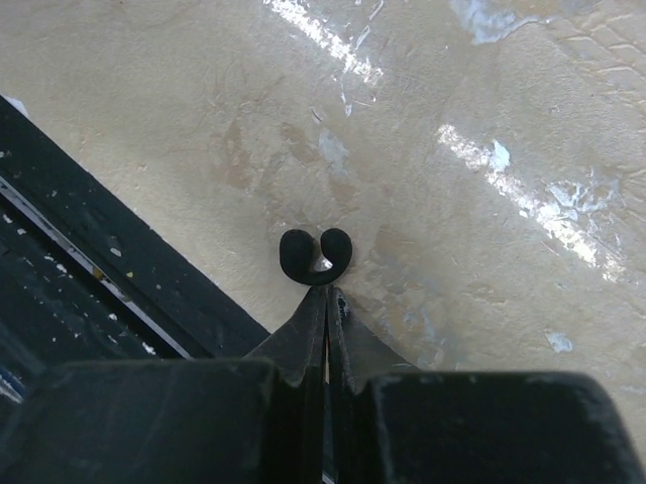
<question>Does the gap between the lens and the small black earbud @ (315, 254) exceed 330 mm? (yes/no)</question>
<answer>No</answer>
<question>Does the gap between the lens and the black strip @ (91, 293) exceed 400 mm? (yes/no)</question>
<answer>No</answer>
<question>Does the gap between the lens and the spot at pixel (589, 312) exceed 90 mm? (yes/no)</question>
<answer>Yes</answer>
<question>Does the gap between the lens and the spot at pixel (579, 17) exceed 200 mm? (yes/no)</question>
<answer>No</answer>
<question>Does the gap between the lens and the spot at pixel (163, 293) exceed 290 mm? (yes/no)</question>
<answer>No</answer>
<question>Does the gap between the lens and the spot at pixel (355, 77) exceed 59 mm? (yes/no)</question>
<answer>Yes</answer>
